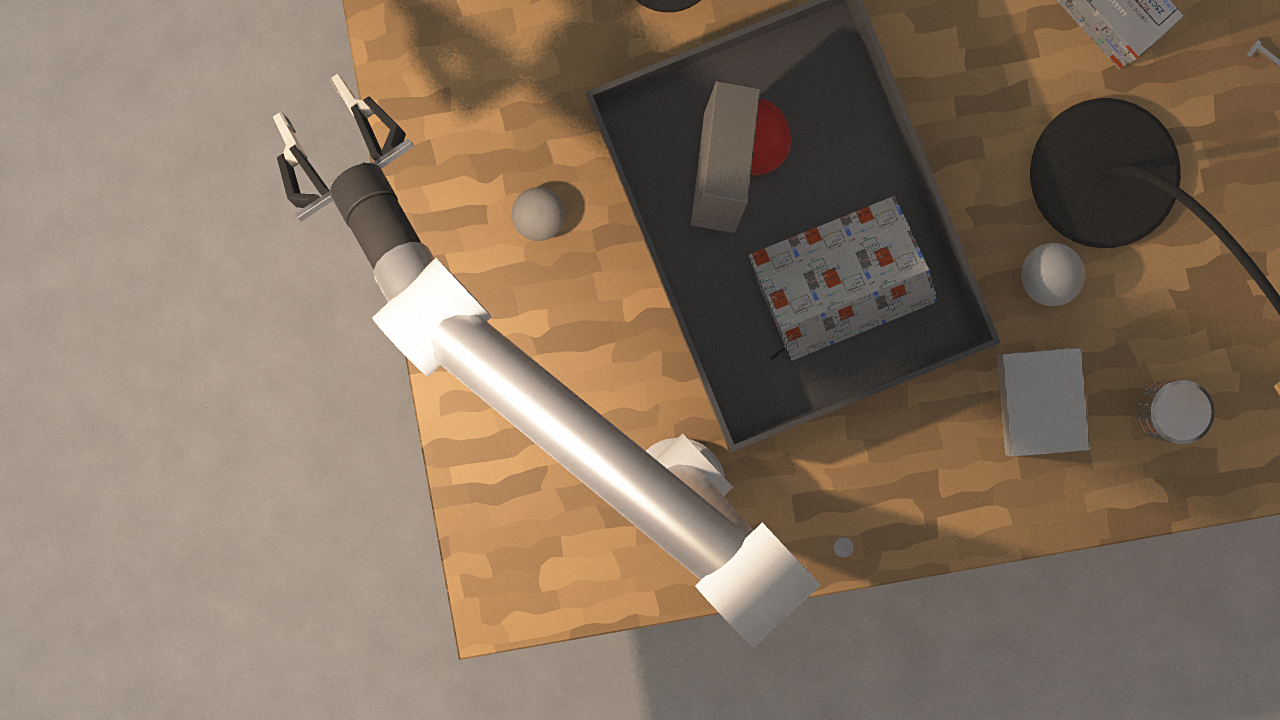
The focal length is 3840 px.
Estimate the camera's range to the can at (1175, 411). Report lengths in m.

The depth is 3.95 m.

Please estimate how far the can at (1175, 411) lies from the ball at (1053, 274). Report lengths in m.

That's roughly 0.19 m.

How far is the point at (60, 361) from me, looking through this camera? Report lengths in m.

4.67 m, roughly.

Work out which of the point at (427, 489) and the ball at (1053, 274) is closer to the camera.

the ball at (1053, 274)

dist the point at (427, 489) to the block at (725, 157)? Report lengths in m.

0.94 m

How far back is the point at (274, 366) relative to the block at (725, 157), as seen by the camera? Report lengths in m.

0.79 m, approximately.

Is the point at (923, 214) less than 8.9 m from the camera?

yes

